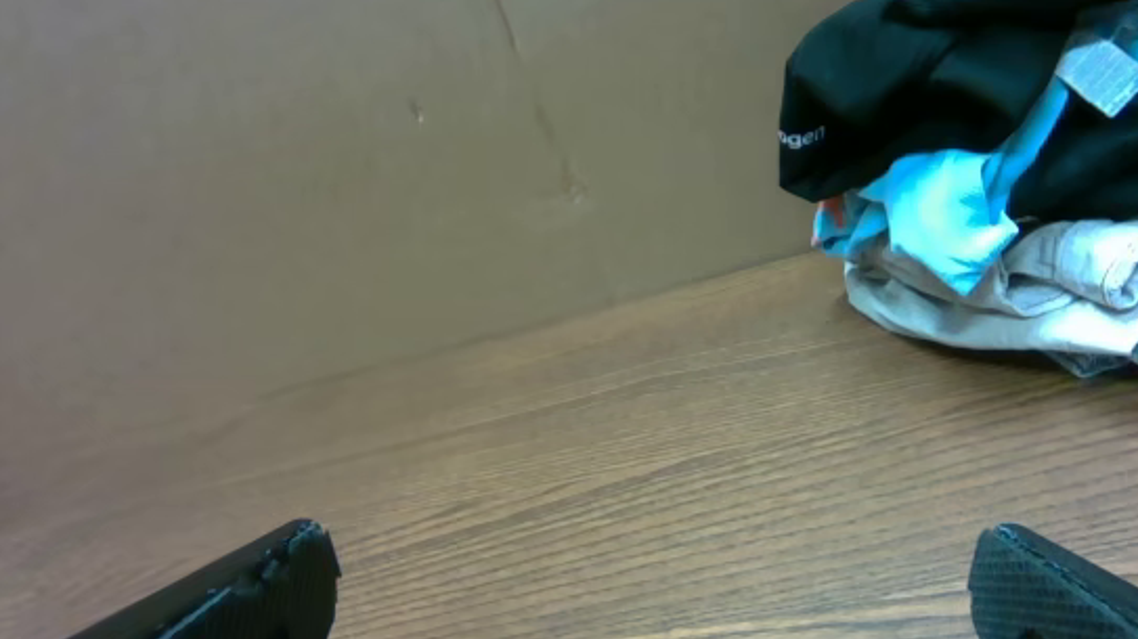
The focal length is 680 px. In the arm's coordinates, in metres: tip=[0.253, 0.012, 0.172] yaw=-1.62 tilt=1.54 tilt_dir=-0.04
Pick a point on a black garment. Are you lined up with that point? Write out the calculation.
Black garment: pixel (916, 74)
Where the gripper would land if lowered straight down: below the image
Error right in the image ~ 0.138 m
Error up in the image ~ 0.304 m
Image right, in the arm's axes = (cos(yaw), sin(yaw)) = (cos(-1.62), sin(-1.62)) = (-0.049, -0.999)
Image up, in the arm's axes = (-sin(yaw), cos(yaw)) = (0.999, -0.049)
Move = error right * image right + error up * image up = 0.138 * (-0.049, -0.999) + 0.304 * (0.999, -0.049) = (0.297, -0.153) m
Target = tip + move = (0.253, 0.012) + (0.297, -0.153) = (0.550, -0.141) m
Distance to move = sqrt(0.297**2 + (-0.153)**2) = 0.334 m
Lined up (within 0.02 m)? 0.334 >= 0.02, so no
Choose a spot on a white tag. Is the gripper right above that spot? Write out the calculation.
White tag: pixel (1107, 78)
Where the gripper would land if lowered straight down: below the image
Error right in the image ~ 0.230 m
Error up in the image ~ 0.298 m
Image right, in the arm's axes = (cos(yaw), sin(yaw)) = (cos(-1.62), sin(-1.62)) = (-0.049, -0.999)
Image up, in the arm's axes = (-sin(yaw), cos(yaw)) = (0.999, -0.049)
Move = error right * image right + error up * image up = 0.230 * (-0.049, -0.999) + 0.298 * (0.999, -0.049) = (0.286, -0.244) m
Target = tip + move = (0.253, 0.012) + (0.286, -0.244) = (0.539, -0.232) m
Distance to move = sqrt(0.286**2 + (-0.244)**2) = 0.376 m
Lined up (within 0.02 m)? 0.376 >= 0.02, so no
